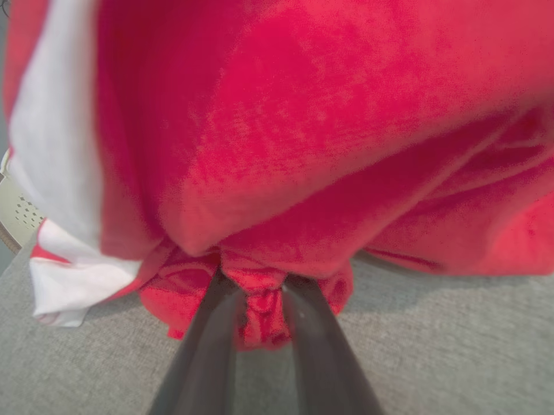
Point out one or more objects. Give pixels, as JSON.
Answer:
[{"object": "garment", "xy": [333, 144]}]

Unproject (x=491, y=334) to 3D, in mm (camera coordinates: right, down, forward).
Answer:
(76, 45, 97)

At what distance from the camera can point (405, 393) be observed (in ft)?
0.297

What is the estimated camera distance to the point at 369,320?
4.01 inches

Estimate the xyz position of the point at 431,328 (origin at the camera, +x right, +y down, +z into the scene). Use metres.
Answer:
(0.055, 0.043, 0.100)

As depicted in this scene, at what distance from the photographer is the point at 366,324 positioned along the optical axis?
0.101 metres

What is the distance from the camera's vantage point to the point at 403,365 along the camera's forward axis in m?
0.095

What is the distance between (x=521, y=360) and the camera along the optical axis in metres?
0.093

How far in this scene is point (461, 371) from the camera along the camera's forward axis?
0.092 m

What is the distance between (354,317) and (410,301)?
0.072 feet

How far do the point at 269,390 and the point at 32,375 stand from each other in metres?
0.096

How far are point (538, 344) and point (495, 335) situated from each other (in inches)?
0.58

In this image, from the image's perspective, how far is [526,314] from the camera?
9.9cm

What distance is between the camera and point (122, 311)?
0.364ft
